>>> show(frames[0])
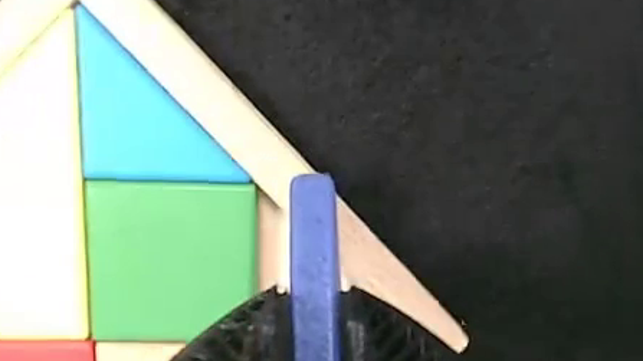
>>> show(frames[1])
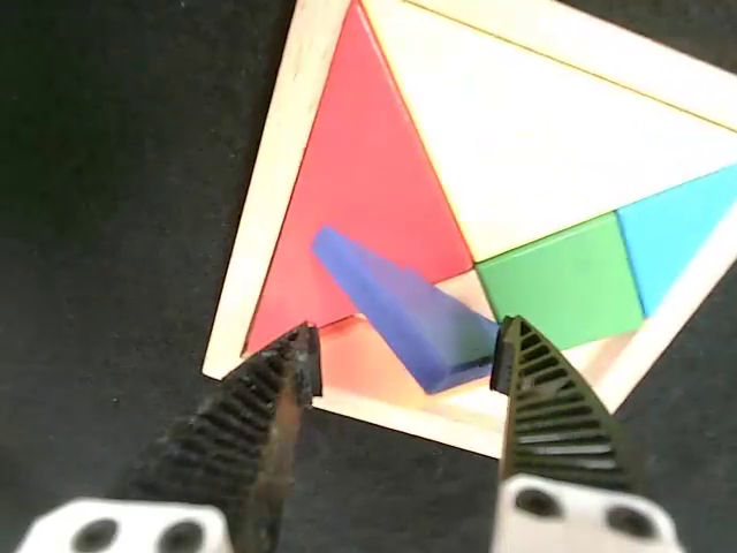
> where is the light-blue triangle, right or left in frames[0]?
left
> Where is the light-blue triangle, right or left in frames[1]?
right
